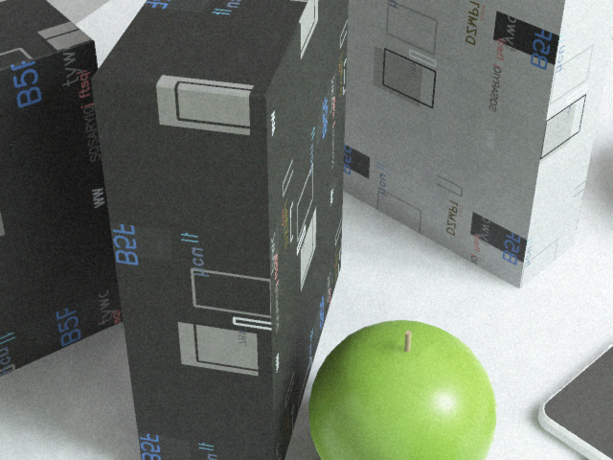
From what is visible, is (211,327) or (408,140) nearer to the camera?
(211,327)

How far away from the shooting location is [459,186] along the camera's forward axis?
617 millimetres

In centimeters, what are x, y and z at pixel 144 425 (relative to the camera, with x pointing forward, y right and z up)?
(50.1, -7.2, -8.6)

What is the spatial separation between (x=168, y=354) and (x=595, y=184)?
33.8cm

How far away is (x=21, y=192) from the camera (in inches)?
20.33

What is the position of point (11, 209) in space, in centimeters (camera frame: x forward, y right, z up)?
(51.8, -13.5, 0.9)

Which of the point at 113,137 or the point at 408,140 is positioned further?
the point at 408,140

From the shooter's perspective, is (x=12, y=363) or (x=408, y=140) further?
(x=408, y=140)

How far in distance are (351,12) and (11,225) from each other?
0.219m

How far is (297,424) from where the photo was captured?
0.544 meters

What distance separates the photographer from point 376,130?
25.35 inches

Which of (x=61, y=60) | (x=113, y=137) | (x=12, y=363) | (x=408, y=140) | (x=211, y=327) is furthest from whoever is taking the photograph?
(x=408, y=140)

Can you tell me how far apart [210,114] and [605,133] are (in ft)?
1.382

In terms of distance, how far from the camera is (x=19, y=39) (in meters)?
0.497

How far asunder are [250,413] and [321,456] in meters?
0.037

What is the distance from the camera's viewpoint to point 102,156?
41.3 centimetres

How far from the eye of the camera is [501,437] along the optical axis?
537 millimetres

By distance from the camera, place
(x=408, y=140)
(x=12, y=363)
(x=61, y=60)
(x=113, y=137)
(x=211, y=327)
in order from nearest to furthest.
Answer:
(x=113, y=137) → (x=211, y=327) → (x=61, y=60) → (x=12, y=363) → (x=408, y=140)

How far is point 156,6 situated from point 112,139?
61mm

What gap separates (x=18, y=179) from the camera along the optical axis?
51.2 cm

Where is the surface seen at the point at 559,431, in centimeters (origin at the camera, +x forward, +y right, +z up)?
(53.2, 11.9, -9.5)

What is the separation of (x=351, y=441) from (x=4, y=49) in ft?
0.736

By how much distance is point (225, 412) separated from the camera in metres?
0.484
